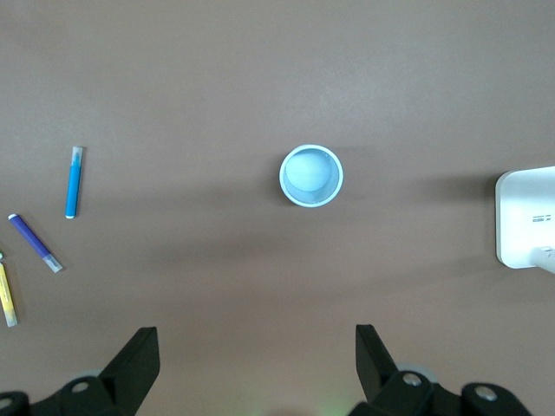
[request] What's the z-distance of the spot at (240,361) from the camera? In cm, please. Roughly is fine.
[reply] roughly 66 cm
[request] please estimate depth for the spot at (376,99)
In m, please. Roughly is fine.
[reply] roughly 0.54 m
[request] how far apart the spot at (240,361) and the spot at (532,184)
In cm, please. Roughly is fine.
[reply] roughly 61 cm
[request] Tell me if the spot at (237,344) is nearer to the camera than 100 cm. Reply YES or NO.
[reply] YES
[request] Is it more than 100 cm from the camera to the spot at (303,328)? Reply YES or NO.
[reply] NO
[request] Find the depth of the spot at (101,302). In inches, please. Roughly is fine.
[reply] roughly 26 in
